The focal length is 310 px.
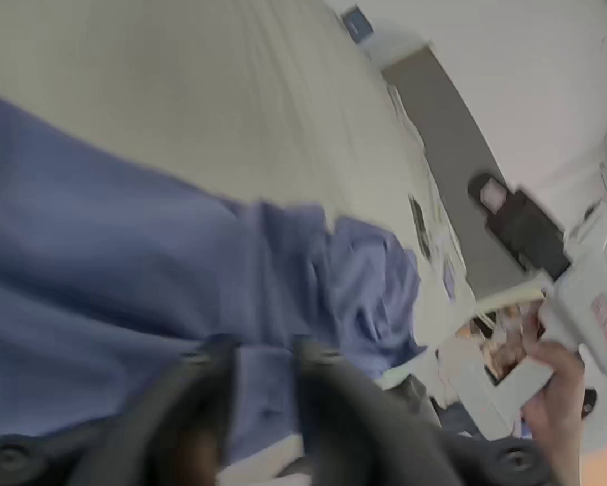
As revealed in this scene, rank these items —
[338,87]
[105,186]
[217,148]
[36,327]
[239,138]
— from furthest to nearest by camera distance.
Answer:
[338,87] > [239,138] > [217,148] > [105,186] > [36,327]

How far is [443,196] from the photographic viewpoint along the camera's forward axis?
1148 millimetres

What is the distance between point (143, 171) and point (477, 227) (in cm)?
117.2

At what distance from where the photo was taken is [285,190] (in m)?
0.288

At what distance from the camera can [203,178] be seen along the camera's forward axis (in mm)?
201

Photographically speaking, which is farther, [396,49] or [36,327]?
[396,49]

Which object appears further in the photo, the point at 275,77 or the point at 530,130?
the point at 530,130

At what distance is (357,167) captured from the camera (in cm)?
50.2

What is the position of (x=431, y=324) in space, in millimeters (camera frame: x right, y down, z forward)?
(270, 176, 625)

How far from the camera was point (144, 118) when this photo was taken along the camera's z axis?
0.552ft

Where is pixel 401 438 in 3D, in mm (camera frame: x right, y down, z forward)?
(22, 44, 60)

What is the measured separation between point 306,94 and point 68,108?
0.352 meters

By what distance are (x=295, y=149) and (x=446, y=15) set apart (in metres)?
1.479

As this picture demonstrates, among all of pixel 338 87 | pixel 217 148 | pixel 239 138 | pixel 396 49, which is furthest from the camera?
pixel 396 49

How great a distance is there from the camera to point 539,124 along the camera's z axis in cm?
241.8

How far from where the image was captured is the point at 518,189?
23.8 cm

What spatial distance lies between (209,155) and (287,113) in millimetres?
166

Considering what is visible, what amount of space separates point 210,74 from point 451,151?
3.811 feet

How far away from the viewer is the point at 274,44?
385 mm

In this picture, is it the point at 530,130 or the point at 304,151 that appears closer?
the point at 304,151

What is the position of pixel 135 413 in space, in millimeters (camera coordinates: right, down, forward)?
(-37, 41, 60)

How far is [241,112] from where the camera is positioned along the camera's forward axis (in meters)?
0.263

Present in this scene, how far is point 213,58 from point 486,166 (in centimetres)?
115.6
